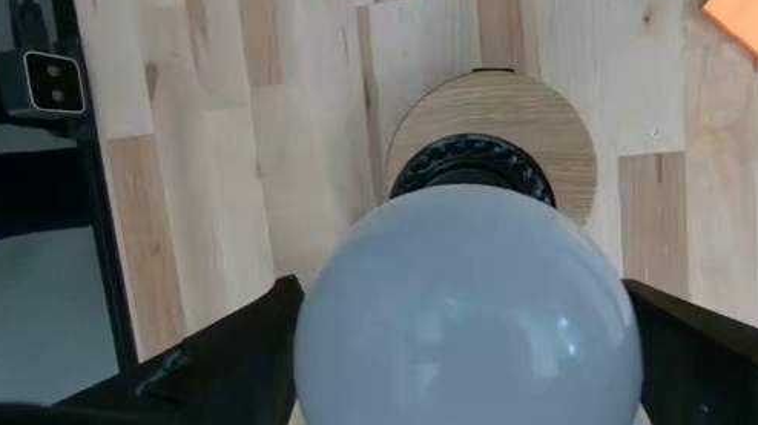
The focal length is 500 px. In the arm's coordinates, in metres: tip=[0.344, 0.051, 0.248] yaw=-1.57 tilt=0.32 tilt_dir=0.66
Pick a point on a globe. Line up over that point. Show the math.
Globe: pixel (465, 327)
Where the gripper would land: (466, 300)
Offset right in the picture ≈ 0.003 m
Offset up in the picture ≈ 0.005 m, after correcting for the viewing angle (in raw pixels, the point is below the landing spot)
Picture right, in the arm's axes = (cos(yaw), sin(yaw)) = (cos(-1.57), sin(-1.57)) = (0.001, -1.000)
Picture up, in the arm's axes = (-sin(yaw), cos(yaw)) = (1.000, 0.001)
Move = offset right × picture right + offset up × picture up = 0.003 × (0.001, -1.000) + 0.005 × (1.000, 0.001) = (0.005, -0.003) m
Goal = tip + move = (0.344, 0.051) + (0.005, -0.003) = (0.349, 0.048) m
Distance to move = √(0.005² + (-0.003)²) = 0.006 m
Lined up already (within 0.02 m)? 0.006 < 0.02, so yes
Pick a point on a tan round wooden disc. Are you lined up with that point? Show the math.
Tan round wooden disc: pixel (562, 131)
Where the gripper would land: (466, 300)
Offset right in the picture ≈ 0.038 m
Offset up in the picture ≈ 0.050 m
Picture right, in the arm's axes = (cos(yaw), sin(yaw)) = (cos(-1.57), sin(-1.57)) = (0.001, -1.000)
Picture up, in the arm's axes = (-sin(yaw), cos(yaw)) = (1.000, 0.001)
Move = offset right × picture right + offset up × picture up = 0.038 × (0.001, -1.000) + 0.050 × (1.000, 0.001) = (0.050, -0.038) m
Goal = tip + move = (0.344, 0.051) + (0.050, -0.038) = (0.394, 0.013) m
Distance to move = √(0.050² + (-0.038)²) = 0.063 m
Lined up (within 0.02 m)? 0.063 ≥ 0.02, so no
